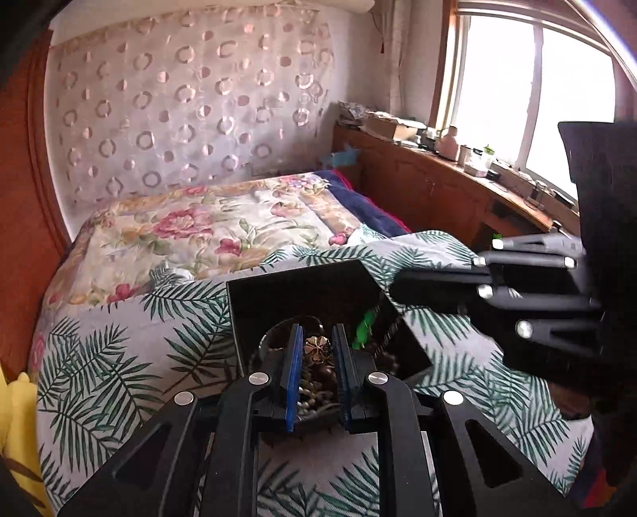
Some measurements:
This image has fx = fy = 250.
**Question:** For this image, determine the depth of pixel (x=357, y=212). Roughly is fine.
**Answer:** 42 inches

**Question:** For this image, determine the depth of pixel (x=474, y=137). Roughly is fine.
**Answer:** 53 inches

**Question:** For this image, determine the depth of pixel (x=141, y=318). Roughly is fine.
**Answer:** 8 inches

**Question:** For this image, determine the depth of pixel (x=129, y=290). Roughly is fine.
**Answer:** 22 inches

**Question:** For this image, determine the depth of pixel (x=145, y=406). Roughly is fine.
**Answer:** 6 inches

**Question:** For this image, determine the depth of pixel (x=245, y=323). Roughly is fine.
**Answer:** 8 inches

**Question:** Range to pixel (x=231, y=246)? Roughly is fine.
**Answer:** 31 inches

